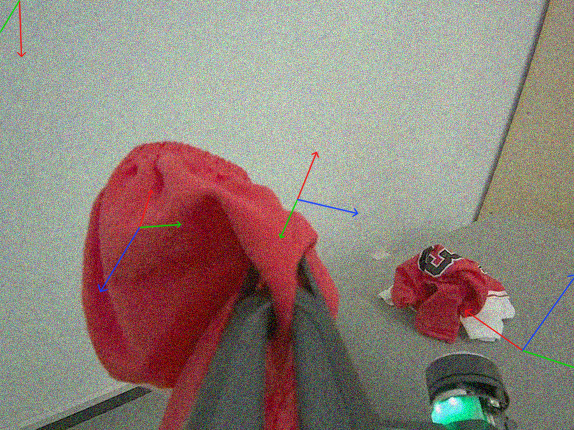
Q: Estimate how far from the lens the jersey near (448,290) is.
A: 484 mm
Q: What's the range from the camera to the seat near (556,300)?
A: 604 mm
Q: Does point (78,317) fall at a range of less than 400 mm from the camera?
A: no
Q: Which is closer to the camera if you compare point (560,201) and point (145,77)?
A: point (145,77)
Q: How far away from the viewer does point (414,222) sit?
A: 1306 mm
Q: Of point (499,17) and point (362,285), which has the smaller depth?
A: point (362,285)
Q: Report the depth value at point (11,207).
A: 450 mm
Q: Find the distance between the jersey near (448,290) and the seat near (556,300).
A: 314 mm
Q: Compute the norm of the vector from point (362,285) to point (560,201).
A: 1329 mm
